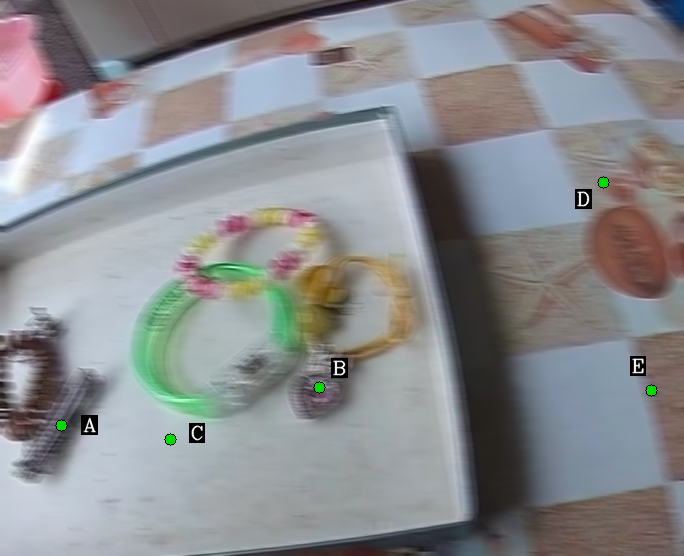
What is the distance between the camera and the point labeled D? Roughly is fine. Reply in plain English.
About 28 cm.

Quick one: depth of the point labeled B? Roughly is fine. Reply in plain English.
The point labeled B sits about 24 cm away.

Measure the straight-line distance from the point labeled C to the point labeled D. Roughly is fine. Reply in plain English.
Roughly 25 cm.

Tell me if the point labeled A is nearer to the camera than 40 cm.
yes

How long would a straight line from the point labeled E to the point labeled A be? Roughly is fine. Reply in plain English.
It comes to 28 cm.

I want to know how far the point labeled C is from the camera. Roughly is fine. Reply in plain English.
The camera is 24 cm from the point labeled C.

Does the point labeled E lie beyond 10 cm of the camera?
yes

